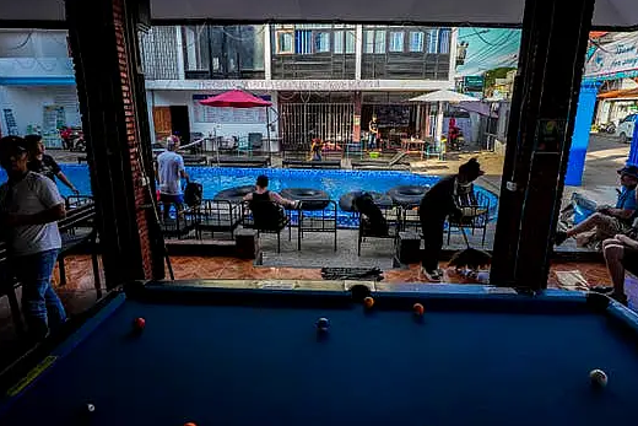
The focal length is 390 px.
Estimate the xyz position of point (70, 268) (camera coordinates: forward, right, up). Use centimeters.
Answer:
(535, -333, -73)

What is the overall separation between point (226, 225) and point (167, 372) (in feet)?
15.9

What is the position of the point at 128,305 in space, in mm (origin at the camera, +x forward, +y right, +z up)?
(2460, -1176, -563)

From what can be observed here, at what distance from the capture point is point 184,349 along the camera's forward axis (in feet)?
6.46

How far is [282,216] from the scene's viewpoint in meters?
6.10

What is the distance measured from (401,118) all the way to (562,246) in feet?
40.3

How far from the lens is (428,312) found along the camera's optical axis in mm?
2326

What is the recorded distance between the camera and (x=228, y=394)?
1.66 metres

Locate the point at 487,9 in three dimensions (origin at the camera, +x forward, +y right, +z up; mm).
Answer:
(4921, 2222, 2686)

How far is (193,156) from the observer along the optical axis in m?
14.9

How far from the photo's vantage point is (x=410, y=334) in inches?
81.9

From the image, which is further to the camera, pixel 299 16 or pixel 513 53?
pixel 513 53

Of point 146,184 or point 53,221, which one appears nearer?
point 53,221

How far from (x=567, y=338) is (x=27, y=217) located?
3.68 m

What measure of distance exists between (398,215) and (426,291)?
3.71 meters

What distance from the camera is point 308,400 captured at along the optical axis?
1.61 metres

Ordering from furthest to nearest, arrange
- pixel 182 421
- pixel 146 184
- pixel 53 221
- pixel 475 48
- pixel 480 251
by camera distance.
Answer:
pixel 475 48, pixel 480 251, pixel 146 184, pixel 53 221, pixel 182 421

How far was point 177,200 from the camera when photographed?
22.1ft

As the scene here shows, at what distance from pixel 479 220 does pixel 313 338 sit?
6.90m

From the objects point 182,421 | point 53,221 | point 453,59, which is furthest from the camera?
point 453,59

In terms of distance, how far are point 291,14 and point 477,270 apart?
4340 mm

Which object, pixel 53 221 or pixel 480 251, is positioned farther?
pixel 480 251

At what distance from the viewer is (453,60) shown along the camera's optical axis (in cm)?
1512
